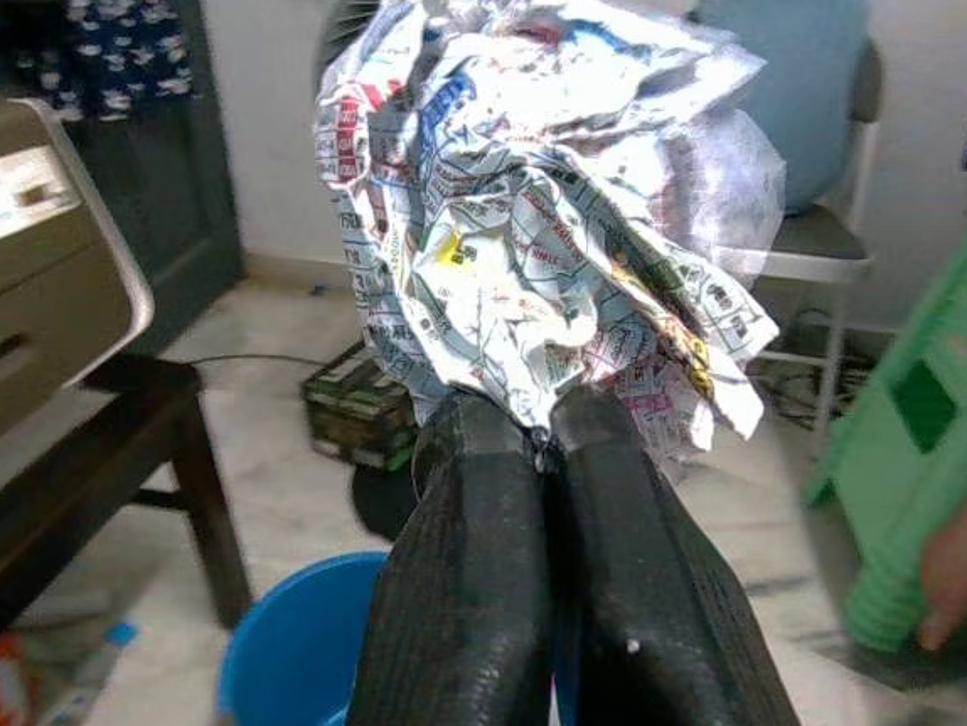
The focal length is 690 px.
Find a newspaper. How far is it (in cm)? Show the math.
Pixel: (546, 169)
Edges: (333, 201), (779, 225)
Span in the image = √((779 - 333)² + (225 - 201)²) = 447 px
Physical span ≈ 7.3 cm
Depth = focal length · physical span / span in the image = 690 · 7.3 / 447 = 11.3 cm
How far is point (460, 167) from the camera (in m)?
0.105
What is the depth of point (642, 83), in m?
0.113
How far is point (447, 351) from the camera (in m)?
0.096
